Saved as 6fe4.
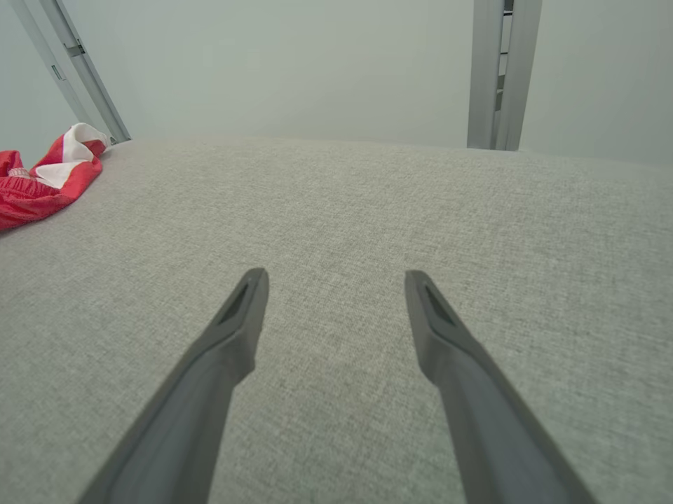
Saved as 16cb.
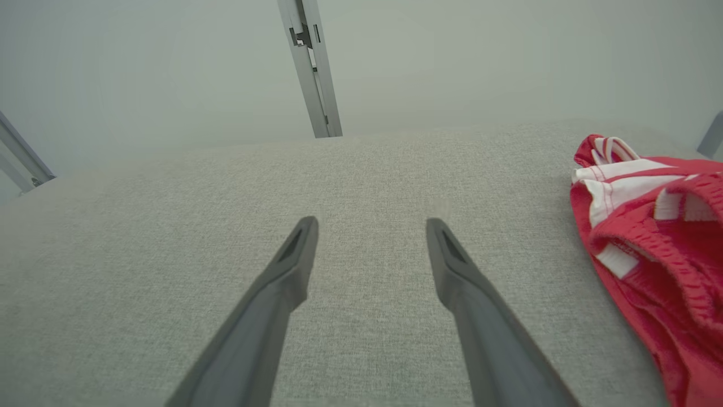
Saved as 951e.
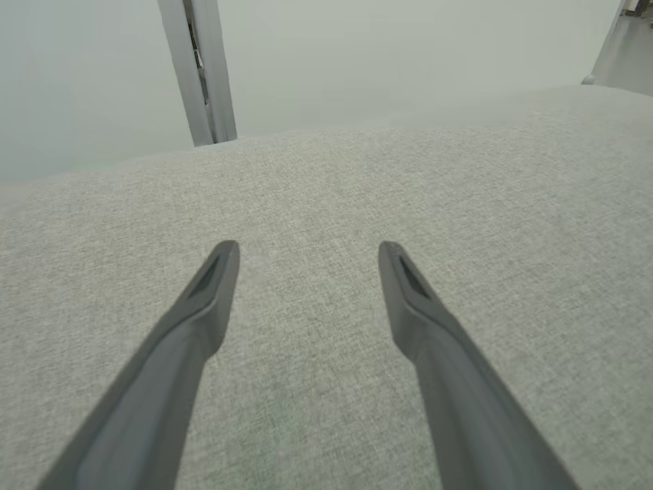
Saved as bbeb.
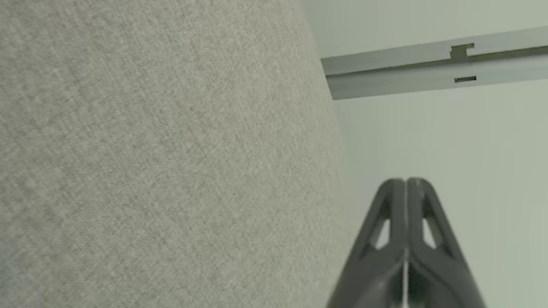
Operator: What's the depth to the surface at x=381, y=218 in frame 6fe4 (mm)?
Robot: 201 millimeters
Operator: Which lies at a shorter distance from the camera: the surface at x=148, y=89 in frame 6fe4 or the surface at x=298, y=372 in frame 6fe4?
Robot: the surface at x=298, y=372 in frame 6fe4
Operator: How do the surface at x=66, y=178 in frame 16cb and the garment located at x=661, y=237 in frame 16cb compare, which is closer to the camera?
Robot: the garment located at x=661, y=237 in frame 16cb
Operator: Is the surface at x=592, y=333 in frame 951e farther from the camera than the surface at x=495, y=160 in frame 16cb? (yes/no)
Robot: no
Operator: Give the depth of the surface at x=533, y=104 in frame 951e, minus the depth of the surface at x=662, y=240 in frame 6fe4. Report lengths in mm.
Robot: 226 millimeters
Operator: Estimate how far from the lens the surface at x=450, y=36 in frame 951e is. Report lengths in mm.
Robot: 668 millimeters
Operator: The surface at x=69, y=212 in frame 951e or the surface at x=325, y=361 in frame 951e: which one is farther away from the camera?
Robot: the surface at x=69, y=212 in frame 951e
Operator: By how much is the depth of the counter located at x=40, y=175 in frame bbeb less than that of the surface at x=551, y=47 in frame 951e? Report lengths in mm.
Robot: 635 millimeters
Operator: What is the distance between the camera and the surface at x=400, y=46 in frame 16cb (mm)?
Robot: 609 millimeters
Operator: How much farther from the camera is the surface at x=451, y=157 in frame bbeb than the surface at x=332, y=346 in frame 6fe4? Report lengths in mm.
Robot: 596 millimeters
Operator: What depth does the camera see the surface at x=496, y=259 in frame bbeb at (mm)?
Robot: 821 millimeters
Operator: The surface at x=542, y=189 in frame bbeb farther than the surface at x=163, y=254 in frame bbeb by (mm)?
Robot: 500 millimeters
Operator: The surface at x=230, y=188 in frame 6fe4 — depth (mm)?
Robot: 270 millimeters
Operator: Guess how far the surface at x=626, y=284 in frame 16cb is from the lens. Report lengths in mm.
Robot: 161 millimeters
